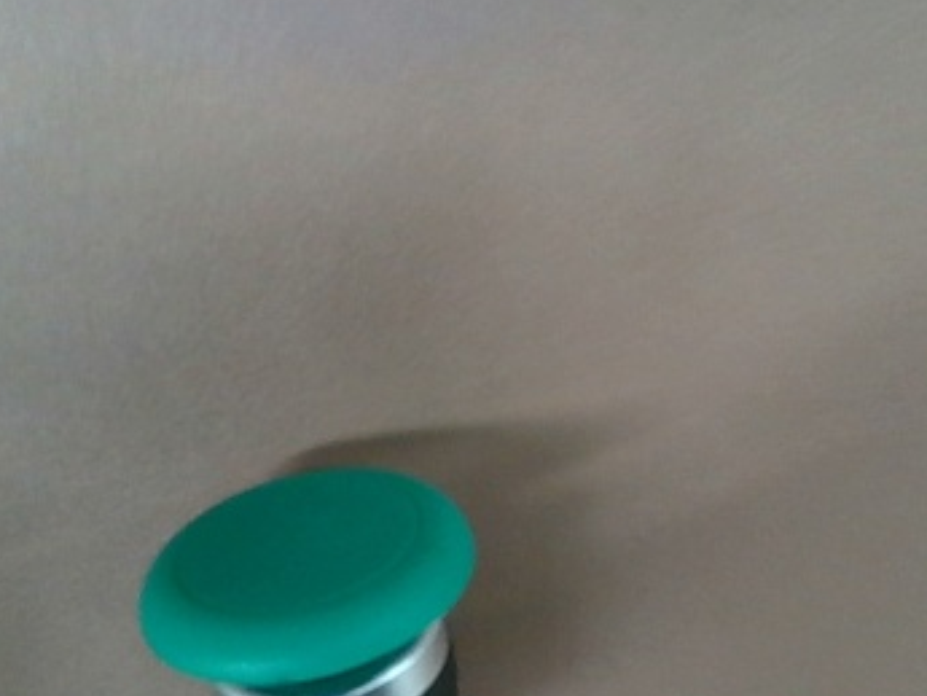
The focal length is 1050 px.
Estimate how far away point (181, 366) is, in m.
0.133
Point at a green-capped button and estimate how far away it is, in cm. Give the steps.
Pixel: (315, 573)
Edges: (143, 632), (467, 524)
Apparent size = sqrt((467 - 143)^2 + (632 - 524)^2) = 342 px
Actual size: about 3.7 cm
Distance = focal length * actual size / apparent size = 1050 * 3.7 / 342 = 11.4 cm
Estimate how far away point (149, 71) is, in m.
0.116
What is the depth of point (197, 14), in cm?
11.3
